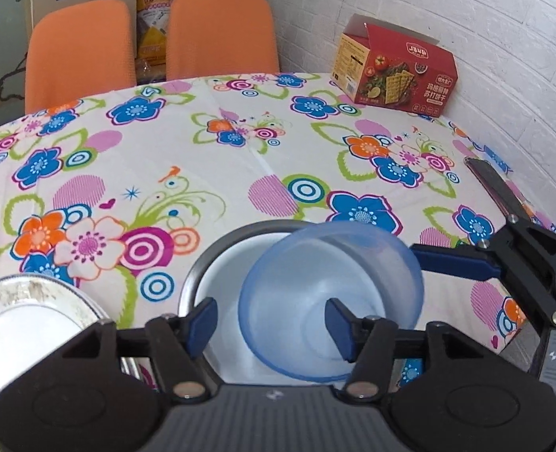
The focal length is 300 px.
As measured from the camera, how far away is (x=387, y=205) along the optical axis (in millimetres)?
319

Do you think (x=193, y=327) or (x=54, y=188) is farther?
(x=54, y=188)

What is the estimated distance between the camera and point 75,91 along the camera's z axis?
64.9 centimetres

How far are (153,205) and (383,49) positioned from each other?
0.444 meters

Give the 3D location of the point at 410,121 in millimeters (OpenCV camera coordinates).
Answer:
(253, -202, 501)

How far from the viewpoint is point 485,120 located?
47.1 cm

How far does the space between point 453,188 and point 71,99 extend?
96.6 cm

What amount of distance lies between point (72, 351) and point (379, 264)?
138 millimetres

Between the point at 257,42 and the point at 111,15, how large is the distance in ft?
1.589

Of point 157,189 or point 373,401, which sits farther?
point 157,189

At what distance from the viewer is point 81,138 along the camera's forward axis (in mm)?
318

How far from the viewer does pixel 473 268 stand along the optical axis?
135 mm

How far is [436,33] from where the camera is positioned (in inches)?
19.48

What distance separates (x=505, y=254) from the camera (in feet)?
0.393

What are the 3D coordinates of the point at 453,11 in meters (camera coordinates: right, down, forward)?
(0.383, -0.475, 0.430)

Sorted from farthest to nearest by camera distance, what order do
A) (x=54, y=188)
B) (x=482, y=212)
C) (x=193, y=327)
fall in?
(x=482, y=212)
(x=54, y=188)
(x=193, y=327)

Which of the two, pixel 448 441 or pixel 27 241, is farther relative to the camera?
pixel 27 241

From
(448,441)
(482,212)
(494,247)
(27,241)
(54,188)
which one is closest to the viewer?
(448,441)

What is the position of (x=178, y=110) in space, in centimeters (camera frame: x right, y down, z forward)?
(-14.3, -16.7, 38.7)

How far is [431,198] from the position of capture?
34.5cm

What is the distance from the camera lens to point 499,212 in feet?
1.193

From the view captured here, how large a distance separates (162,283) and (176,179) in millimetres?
122

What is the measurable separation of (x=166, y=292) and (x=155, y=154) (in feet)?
0.589
